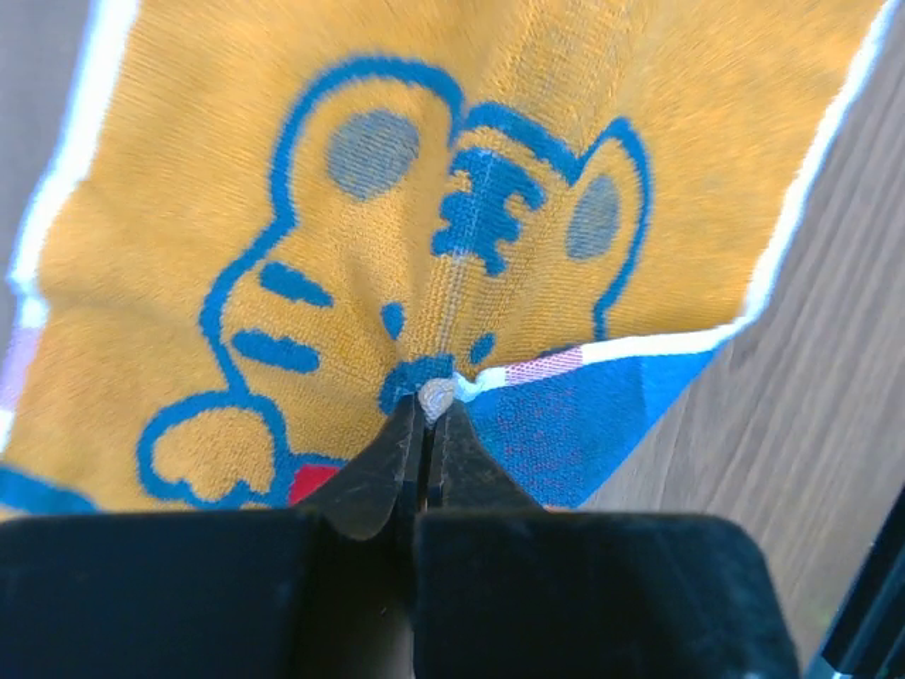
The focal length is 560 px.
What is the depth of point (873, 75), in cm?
18.8
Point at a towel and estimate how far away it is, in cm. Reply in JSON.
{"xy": [316, 208], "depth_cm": 15.5}
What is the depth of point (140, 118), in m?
0.145
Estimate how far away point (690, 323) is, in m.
0.187
